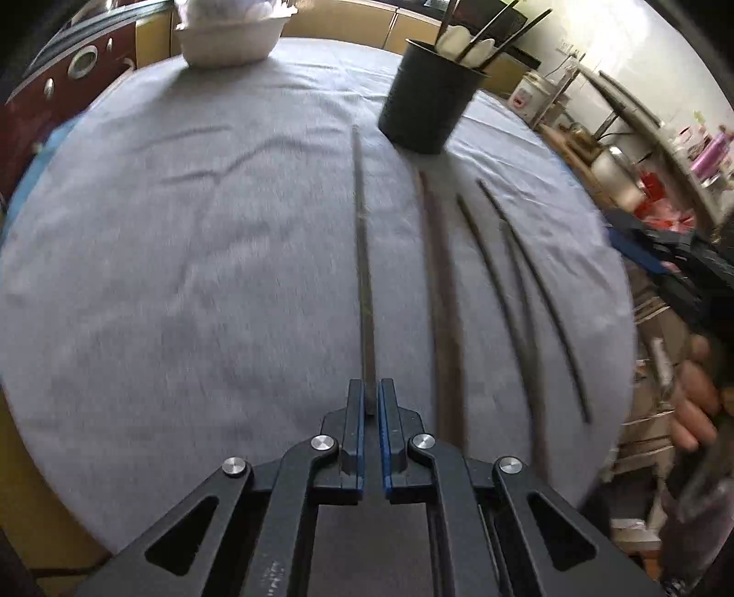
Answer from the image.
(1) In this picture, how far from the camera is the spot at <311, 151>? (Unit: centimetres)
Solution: 20.0 centimetres
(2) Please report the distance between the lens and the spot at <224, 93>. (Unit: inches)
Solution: 8.6 inches
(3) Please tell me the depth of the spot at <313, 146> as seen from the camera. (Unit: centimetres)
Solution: 20.4 centimetres
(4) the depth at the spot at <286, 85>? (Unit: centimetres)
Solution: 25.1 centimetres
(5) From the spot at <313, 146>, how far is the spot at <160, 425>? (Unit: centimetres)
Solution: 22.7 centimetres
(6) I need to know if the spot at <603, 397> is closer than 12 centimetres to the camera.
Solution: no
